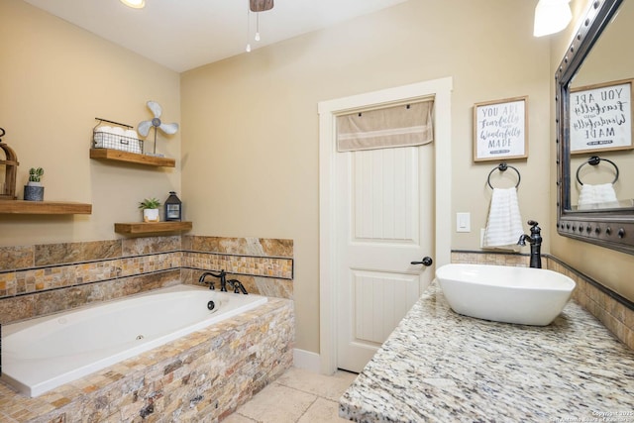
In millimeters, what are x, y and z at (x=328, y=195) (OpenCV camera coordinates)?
(89, -124, 2338)

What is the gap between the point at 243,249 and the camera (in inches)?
108

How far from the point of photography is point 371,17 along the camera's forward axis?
220 centimetres

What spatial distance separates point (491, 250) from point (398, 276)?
0.65m

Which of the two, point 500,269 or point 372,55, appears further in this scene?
point 372,55

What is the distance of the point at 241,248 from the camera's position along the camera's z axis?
275cm

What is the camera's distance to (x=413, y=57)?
208 cm

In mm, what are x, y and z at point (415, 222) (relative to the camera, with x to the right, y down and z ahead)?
(705, 78, 2133)

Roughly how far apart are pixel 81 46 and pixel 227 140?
1272 millimetres

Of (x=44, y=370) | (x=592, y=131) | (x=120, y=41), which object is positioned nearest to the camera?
(x=592, y=131)

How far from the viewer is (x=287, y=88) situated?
253 cm

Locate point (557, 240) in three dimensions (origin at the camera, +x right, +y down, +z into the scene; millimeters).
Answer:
(1268, 152, 1573)

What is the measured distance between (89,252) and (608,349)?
9.94 ft

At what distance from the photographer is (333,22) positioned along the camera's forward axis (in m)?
2.30

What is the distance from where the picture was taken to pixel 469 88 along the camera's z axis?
74.9 inches

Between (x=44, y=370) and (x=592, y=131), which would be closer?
(x=592, y=131)

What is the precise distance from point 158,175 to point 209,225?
70 cm

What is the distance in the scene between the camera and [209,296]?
2596 millimetres

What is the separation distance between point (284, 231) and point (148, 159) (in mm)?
1380

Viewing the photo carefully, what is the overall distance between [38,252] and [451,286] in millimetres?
2627

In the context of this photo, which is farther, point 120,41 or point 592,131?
point 120,41

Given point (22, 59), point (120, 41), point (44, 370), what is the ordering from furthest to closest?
point (120, 41) → point (22, 59) → point (44, 370)

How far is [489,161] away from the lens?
183 cm
